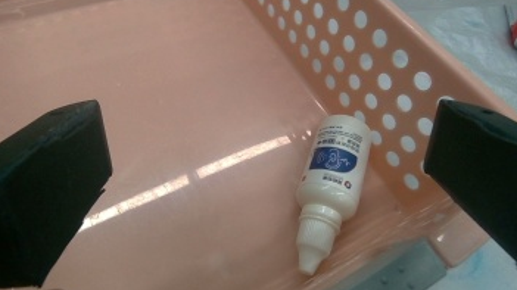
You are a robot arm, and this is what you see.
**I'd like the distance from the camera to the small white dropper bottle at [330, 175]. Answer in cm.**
15.3 centimetres

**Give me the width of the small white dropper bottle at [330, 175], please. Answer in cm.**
2.9 centimetres

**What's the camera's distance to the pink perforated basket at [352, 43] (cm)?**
17.1 centimetres

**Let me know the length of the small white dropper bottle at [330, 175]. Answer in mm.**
82 millimetres

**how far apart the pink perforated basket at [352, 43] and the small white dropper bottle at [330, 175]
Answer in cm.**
7.3 centimetres

